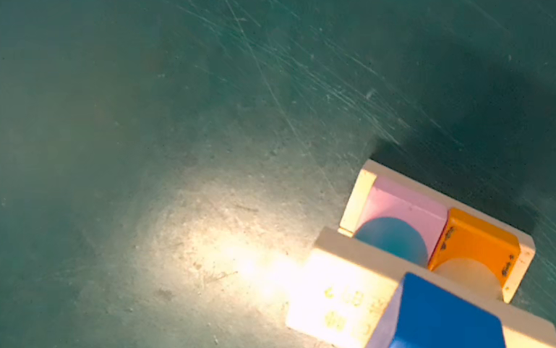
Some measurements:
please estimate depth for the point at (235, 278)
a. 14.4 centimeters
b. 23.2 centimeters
b
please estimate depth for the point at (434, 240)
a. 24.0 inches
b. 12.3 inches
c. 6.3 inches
c
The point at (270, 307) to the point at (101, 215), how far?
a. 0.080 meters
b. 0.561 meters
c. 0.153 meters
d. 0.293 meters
a
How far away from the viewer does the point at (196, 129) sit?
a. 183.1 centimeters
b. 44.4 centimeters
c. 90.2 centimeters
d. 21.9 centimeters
d
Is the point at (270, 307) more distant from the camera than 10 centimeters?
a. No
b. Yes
b
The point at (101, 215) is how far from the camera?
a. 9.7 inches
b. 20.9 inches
a
